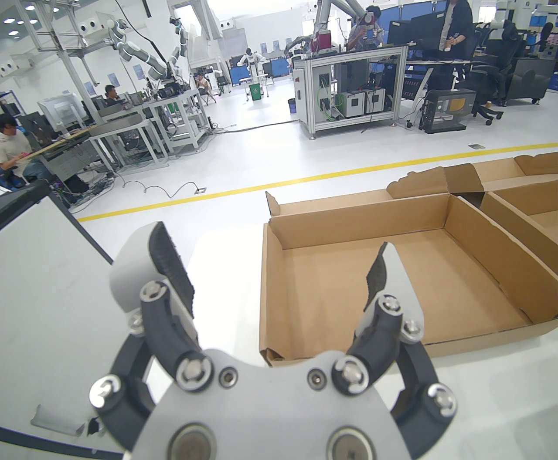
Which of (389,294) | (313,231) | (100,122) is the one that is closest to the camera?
(389,294)

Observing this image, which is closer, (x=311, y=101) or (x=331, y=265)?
(x=331, y=265)

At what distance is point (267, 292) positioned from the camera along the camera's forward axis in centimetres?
24.6

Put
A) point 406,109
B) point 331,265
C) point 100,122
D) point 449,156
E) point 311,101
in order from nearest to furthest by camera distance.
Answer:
point 331,265 → point 449,156 → point 311,101 → point 406,109 → point 100,122

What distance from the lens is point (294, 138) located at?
306.1cm

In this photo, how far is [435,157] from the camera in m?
2.04

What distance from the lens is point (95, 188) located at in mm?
3036

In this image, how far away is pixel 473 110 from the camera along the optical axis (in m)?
2.67

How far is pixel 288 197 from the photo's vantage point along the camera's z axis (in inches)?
76.91

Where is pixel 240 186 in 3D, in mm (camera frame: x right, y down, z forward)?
(-343, -506, 2264)

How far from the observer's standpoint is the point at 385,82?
9.223ft

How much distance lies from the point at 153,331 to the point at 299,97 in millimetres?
3508

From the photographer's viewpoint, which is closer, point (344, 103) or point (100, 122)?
point (344, 103)

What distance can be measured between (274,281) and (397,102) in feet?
11.43

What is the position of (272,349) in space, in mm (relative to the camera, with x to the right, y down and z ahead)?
(1, 114, 203)

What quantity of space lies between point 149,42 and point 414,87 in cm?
399.3

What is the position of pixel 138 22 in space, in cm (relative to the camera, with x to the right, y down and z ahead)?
(-243.2, -383.9, 343.6)

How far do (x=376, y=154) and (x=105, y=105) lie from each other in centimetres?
452.7

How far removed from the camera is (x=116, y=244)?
1.87 meters

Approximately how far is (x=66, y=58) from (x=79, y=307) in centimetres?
439.2

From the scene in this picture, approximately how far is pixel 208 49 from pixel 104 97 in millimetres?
2557

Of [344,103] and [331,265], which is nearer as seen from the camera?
[331,265]

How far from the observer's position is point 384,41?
8.800 ft
